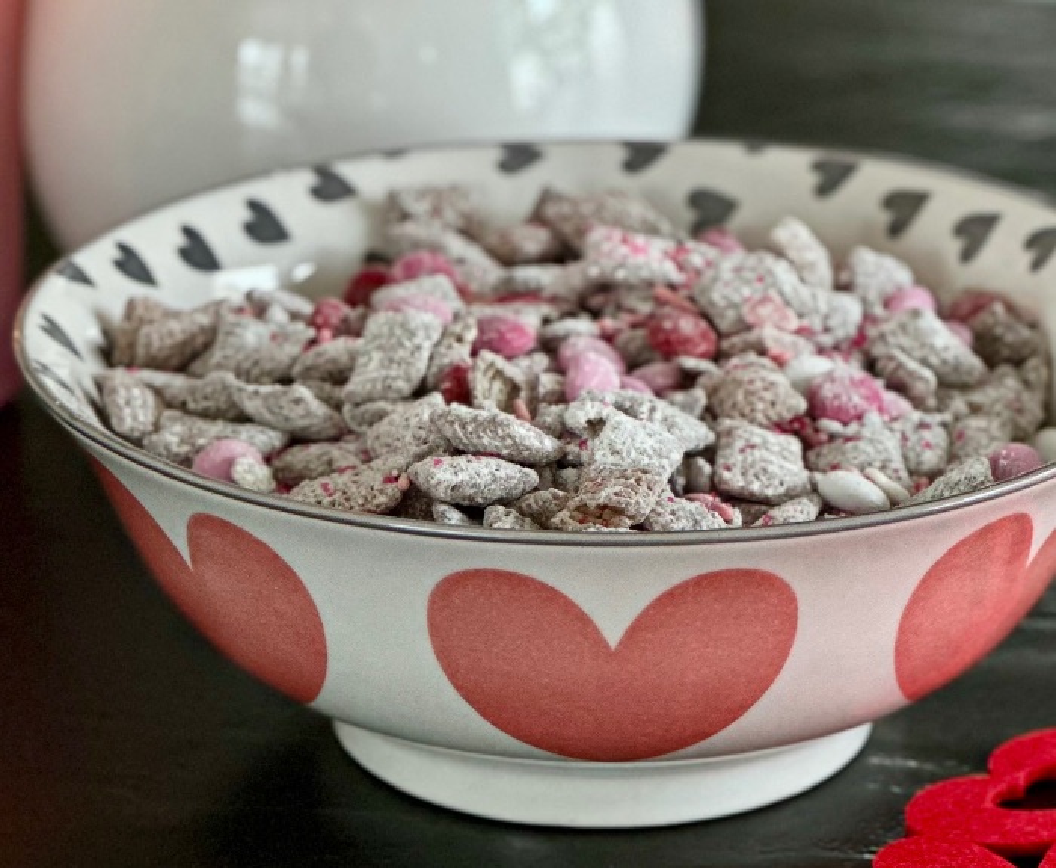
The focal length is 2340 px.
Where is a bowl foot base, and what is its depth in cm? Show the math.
Position in the image: (601, 781)
Edge pixels: (343, 744), (836, 772)
Apparent size = sqrt((836 - 343)^2 + (772 - 744)^2) = 494 px
True size ≈ 7.8 cm
Distance from the camera = focal length * true size / apparent size = 2340 * 7.8 / 494 = 36.9 cm
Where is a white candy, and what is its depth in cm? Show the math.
Position in the image: (851, 492)
Edge pixels: (815, 480), (890, 504)
Apparent size = sqrt((890 - 815)^2 + (504 - 480)^2) = 79 px
True size ≈ 1.3 cm
Distance from the camera = focal length * true size / apparent size = 2340 * 1.3 / 79 = 38.5 cm
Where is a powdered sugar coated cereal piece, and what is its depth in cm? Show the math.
Position in the image: (202, 434)
Edge pixels: (144, 438), (288, 435)
Apparent size = sqrt((288 - 144)^2 + (438 - 435)^2) = 144 px
True size ≈ 2.4 cm
Distance from the camera = focal length * true size / apparent size = 2340 * 2.4 / 144 = 39.0 cm
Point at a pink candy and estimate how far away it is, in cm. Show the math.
Position in the image: (845, 396)
Edge pixels: (807, 397), (884, 393)
Apparent size = sqrt((884 - 807)^2 + (397 - 393)^2) = 77 px
True size ≈ 1.3 cm
Distance from the camera = focal length * true size / apparent size = 2340 * 1.3 / 77 = 39.5 cm
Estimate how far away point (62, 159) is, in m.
0.512
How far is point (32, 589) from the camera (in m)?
0.438
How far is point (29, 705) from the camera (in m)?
0.404
